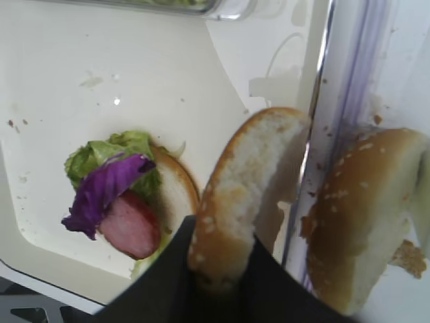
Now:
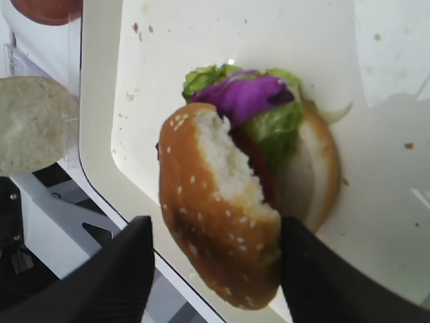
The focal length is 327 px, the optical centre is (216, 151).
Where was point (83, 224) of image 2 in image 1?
[11, 310]
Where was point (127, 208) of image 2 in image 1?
[51, 274]
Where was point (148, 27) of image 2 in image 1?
[22, 120]
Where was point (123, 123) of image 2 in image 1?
[24, 203]
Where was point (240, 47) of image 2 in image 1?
[102, 121]
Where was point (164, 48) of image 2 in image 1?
[42, 134]
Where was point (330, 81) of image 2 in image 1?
[168, 130]
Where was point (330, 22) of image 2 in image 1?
[153, 95]
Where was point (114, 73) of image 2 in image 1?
[2, 163]
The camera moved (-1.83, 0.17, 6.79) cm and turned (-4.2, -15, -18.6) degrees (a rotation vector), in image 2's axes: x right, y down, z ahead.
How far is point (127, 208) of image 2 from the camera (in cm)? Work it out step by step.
Same point in image 1: (51, 274)
Lens distortion: small
Without the rotation = (51, 274) rotated by (4.2, 15, 18.6) degrees = (126, 198)
Disparity in y = 198 - 208 = -10 px
Pixels from centre = 198 - 151 = 47 px
Depth = (focal length * move down - pixels from centre * move ahead) / disparity = (327 * 0.17 - 47 * 6.79) / (-10) = (55.59 - 319.13) / (-10) = -263.54 / (-10) = 26.4 cm
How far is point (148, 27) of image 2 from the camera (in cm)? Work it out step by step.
Same point in image 1: (22, 120)
Lens distortion: small
Without the rotation = (22, 120) rotated by (4.2, 15, 18.6) degrees = (142, 58)
Disparity in y = 58 - 27 = 31 px
Pixels from centre = 58 - 151 = -93 px
Depth = (focal length * move down - pixels from centre * move ahead) / disparity = (327 * 0.17 - (-93) * 6.79) / 31 = (55.59 - (-631.47)) / 31 = 687.06 / 31 = 22.2 cm
